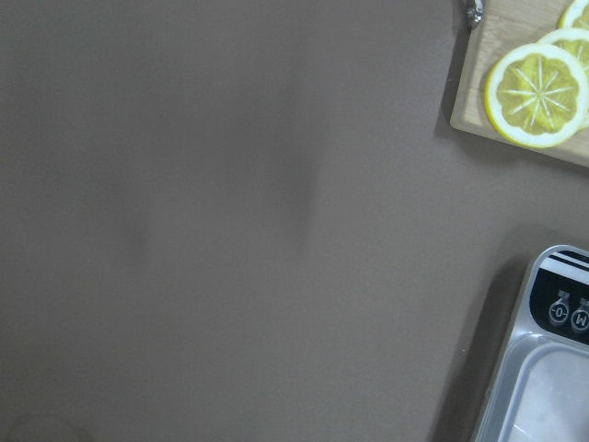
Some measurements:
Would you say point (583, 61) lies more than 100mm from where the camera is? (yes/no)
yes
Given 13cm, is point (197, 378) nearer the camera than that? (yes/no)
no
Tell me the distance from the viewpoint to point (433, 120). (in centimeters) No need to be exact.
Point (433, 120) sits about 26cm away.
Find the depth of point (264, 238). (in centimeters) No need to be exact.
The camera is 25cm from point (264, 238).
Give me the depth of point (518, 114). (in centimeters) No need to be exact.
24cm, roughly.
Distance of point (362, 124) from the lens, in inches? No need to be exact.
The depth is 10in.
